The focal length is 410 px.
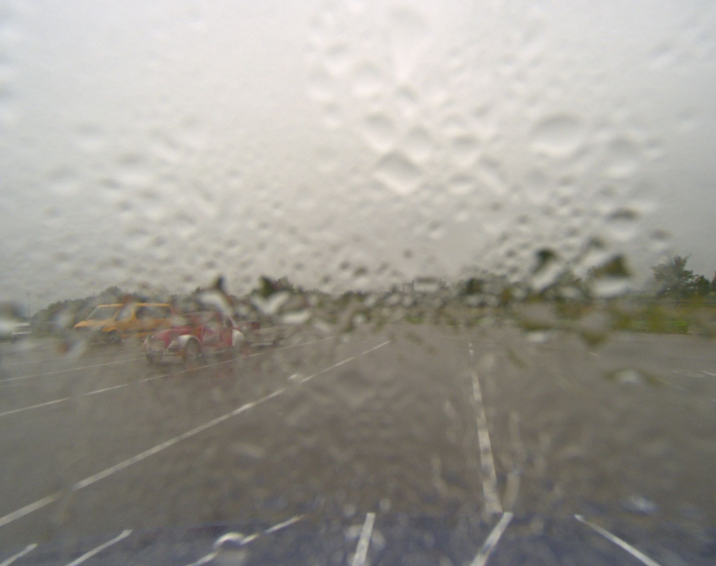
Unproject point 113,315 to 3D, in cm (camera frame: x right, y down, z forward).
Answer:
(-1405, 192, 2397)

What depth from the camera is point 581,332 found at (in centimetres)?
1862

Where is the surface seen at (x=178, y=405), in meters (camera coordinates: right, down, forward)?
(-3.14, 2.16, 7.13)

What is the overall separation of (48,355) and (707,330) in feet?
85.7

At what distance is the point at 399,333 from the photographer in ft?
75.3

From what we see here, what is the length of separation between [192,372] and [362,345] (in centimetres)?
775

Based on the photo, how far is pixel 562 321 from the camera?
72.7ft

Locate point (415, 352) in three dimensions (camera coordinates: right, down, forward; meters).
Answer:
(2.07, 2.48, 14.16)

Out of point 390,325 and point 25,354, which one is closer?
point 25,354

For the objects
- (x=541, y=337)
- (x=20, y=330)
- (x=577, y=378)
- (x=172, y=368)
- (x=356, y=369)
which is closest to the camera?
(x=577, y=378)

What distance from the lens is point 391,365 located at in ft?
36.9

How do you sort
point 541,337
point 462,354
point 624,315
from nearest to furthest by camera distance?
1. point 462,354
2. point 541,337
3. point 624,315

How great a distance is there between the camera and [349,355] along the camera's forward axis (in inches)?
551

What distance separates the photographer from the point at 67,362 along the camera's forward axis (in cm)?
1416

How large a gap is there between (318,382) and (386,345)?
325 inches

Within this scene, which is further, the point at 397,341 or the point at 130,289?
the point at 130,289

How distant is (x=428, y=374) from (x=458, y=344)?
23.0 feet

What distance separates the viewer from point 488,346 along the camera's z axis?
15.5 m

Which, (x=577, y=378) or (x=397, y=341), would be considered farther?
(x=397, y=341)

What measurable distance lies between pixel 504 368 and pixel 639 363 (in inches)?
153

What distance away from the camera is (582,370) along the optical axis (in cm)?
954

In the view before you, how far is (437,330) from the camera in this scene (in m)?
23.6

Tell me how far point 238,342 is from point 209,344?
1436 mm
